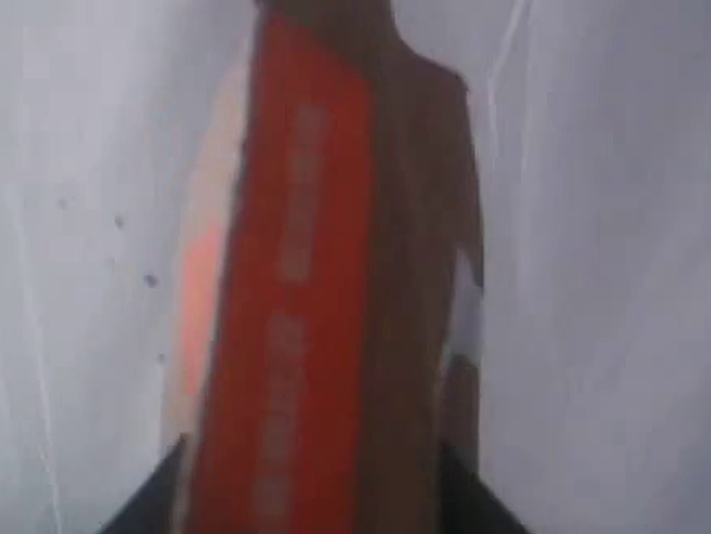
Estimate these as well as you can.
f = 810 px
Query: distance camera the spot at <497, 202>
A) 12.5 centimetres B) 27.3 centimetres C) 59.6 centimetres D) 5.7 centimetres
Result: C
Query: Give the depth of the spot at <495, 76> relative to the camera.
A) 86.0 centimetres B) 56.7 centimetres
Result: B
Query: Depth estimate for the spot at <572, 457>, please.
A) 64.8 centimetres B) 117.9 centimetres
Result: A
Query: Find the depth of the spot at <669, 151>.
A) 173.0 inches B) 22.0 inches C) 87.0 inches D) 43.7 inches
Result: B
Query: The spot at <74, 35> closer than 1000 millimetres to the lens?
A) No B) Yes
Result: B
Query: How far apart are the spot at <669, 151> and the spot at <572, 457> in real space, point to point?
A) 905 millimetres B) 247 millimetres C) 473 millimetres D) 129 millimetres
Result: B
